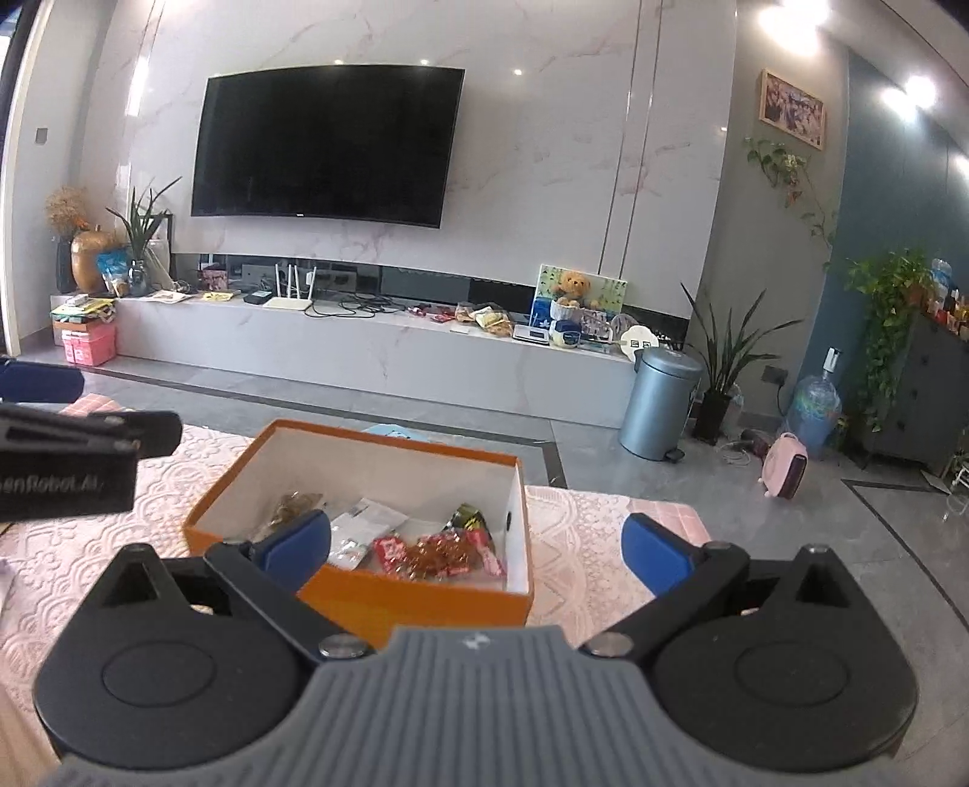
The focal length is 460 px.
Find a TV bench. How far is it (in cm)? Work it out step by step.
Location: (375, 350)
Endpoints: (368, 391), (379, 317)
Apparent span = √((379 − 368)² + (391 − 317)²) = 75 px
Actual span ≈ 30.4 cm
Depth = focal length × actual span / apparent span = 460 × 30.4 / 75 = 186.5 cm
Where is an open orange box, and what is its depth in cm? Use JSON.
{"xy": [424, 599], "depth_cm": 31.3}
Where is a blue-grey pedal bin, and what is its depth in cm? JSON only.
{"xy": [663, 402], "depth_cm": 157.2}
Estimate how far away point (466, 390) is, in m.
1.796
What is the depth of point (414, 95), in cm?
144.9
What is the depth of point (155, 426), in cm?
13.7
